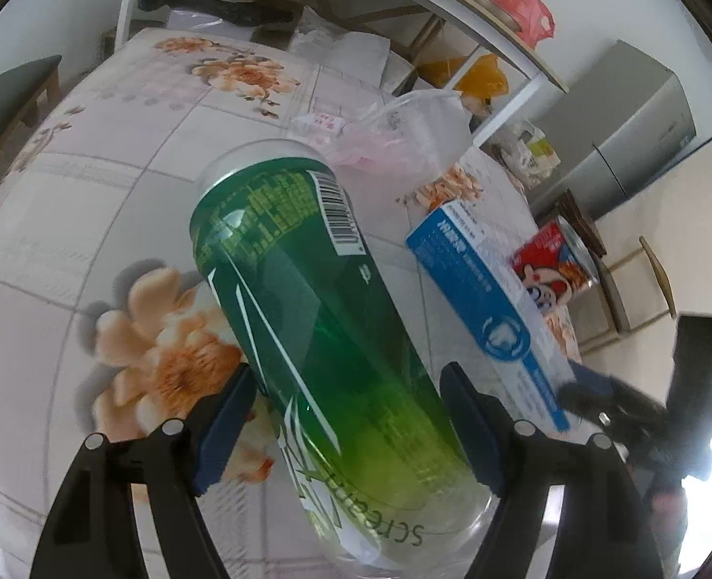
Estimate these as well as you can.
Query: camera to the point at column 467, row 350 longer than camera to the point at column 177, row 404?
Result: yes
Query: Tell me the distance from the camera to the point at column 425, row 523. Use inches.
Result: approx. 2.6 inches
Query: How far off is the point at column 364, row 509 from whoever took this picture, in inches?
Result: approx. 2.7 inches
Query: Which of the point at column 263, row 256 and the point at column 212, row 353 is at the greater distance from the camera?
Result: the point at column 212, row 353
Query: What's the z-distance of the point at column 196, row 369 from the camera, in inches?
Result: approx. 4.5 inches
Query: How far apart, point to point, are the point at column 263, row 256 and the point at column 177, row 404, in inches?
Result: approx. 3.0 inches
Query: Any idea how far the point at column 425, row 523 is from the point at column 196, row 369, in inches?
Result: approx. 4.3 inches
